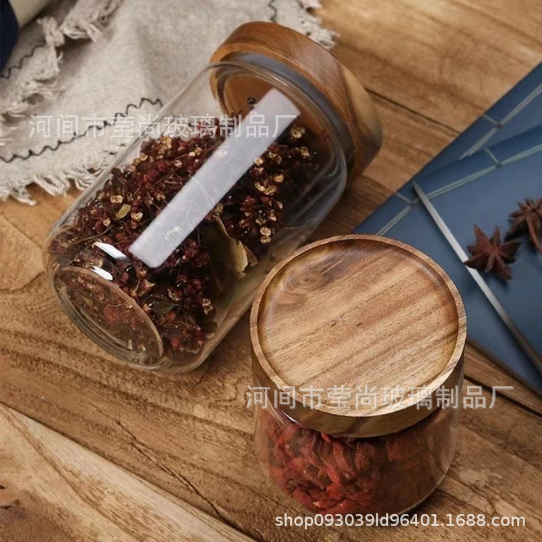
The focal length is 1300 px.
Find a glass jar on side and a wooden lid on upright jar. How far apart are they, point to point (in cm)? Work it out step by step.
Glass jar on side: at (205, 206), depth ~ 63.5 cm
Wooden lid on upright jar: at (358, 335), depth ~ 56.1 cm
Gap in the image plane ~ 9.1 cm
Depth gap = 63.5 - 56.1 = 7.4 cm
Straight-line distance = sqrt(gap in the image plane**2 + depth gap**2) = sqrt(9.1**2 + 7.4**2) = 11.7 cm
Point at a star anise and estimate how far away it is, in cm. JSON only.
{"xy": [492, 254], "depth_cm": 64.6}
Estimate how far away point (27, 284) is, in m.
0.687
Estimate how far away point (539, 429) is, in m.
0.626
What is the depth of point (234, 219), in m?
0.638
